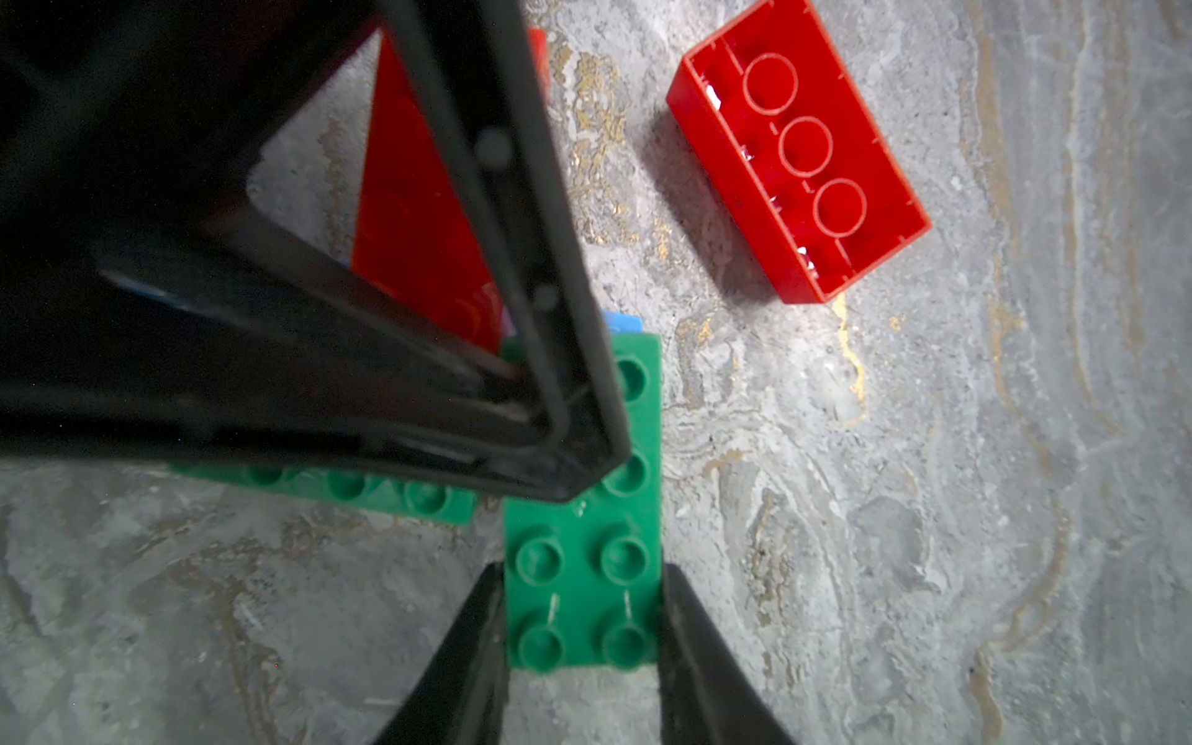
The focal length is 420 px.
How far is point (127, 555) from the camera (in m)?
0.127
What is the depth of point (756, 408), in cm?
12.7
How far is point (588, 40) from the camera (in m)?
0.117
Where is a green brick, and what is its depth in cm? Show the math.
Location: (585, 547)
Opposite edges: (504, 504), (660, 503)
Size in the image = √((660 - 504)² + (504 - 503)²) = 156 px
Actual size ≈ 3.0 cm
Depth = focal length · actual size / size in the image = 420 · 3.0 / 156 = 8.1 cm
